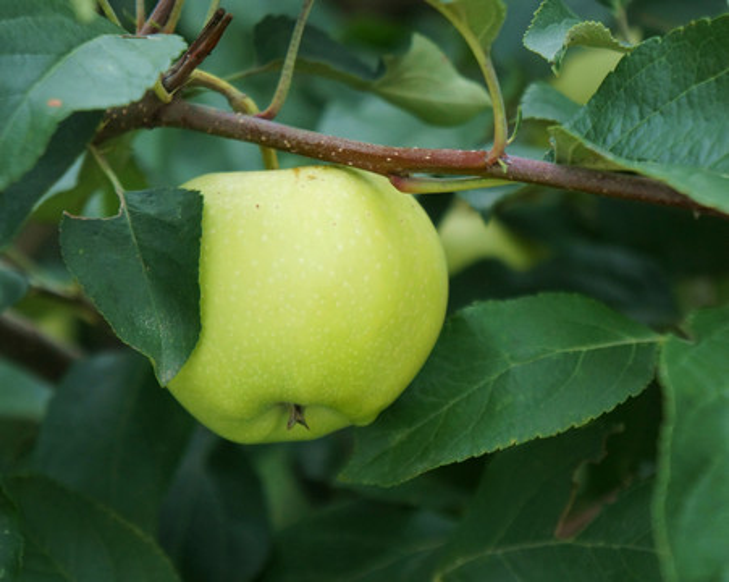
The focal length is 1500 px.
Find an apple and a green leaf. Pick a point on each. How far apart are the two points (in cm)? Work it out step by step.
Apple: at (307, 303), depth ~ 35.2 cm
Green leaf: at (506, 382), depth ~ 38.6 cm
Gap across the image ~ 5.4 cm
Depth gap = 38.6 - 35.2 = 3.4 cm
Distance = sqrt(gap across the image**2 + depth gap**2) = sqrt(5.4**2 + 3.4**2) = 6.4 cm
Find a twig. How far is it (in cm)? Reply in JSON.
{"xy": [388, 152], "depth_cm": 36.7}
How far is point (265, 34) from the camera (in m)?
0.45
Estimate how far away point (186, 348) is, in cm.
35.3
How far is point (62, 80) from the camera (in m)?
0.33
